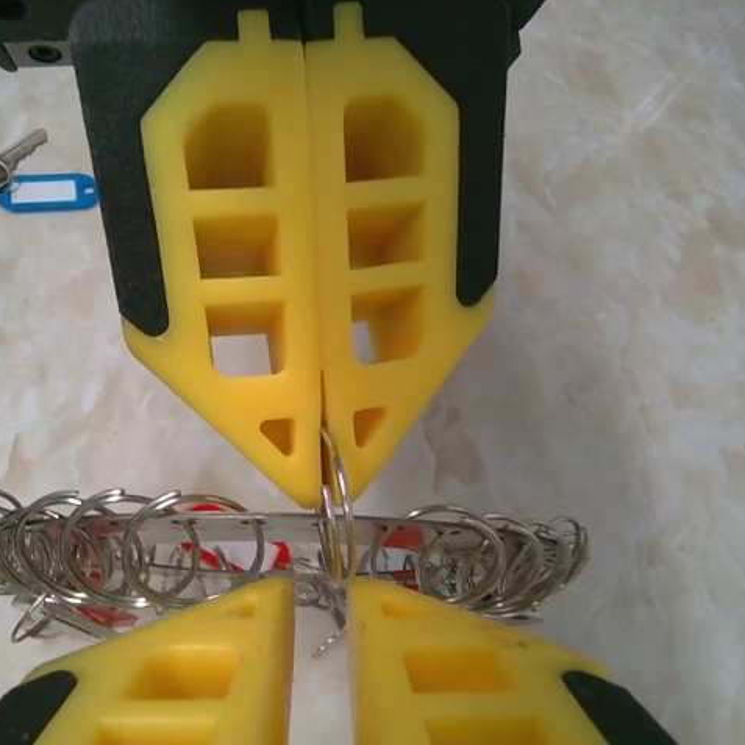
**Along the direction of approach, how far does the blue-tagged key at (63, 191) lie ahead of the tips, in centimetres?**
Approx. 24.4 centimetres

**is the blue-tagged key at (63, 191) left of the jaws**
Yes

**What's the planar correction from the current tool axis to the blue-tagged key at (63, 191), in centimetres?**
Left: 12.6 centimetres, up: 2.4 centimetres

